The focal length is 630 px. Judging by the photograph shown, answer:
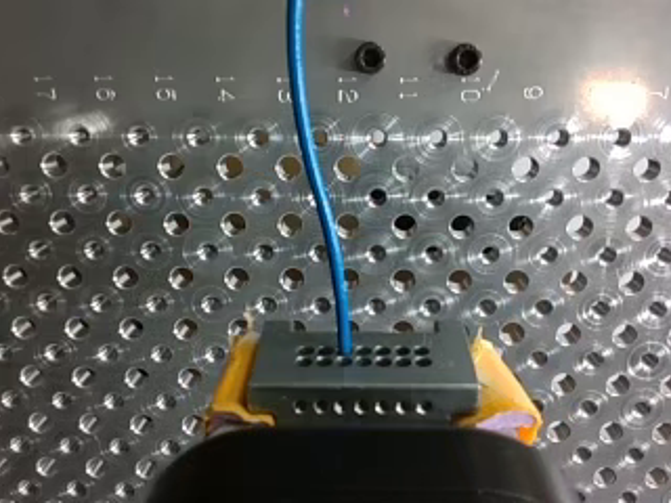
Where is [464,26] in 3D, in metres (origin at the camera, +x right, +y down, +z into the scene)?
(0.041, -0.071, 0.201)

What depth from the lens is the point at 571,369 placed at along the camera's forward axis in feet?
0.758

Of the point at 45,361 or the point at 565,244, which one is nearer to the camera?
the point at 565,244

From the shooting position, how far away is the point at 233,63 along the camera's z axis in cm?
20.8

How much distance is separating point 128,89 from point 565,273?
6.35 inches

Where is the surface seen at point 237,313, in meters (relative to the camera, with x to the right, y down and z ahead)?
(-0.036, 0.023, 0.232)

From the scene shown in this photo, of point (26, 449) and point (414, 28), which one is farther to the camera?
point (26, 449)

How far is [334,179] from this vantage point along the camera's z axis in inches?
8.53

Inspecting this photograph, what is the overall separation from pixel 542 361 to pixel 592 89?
0.098m

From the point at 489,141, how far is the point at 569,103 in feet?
0.091

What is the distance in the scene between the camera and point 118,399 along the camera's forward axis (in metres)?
0.245

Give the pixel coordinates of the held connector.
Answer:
[363, 363]

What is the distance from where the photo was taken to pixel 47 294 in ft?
0.768

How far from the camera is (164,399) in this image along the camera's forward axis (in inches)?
9.68

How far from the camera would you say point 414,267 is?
224mm

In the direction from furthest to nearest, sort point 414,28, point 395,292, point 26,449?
point 26,449
point 395,292
point 414,28

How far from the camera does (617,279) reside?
0.221 meters

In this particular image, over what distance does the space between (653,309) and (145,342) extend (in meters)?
0.185
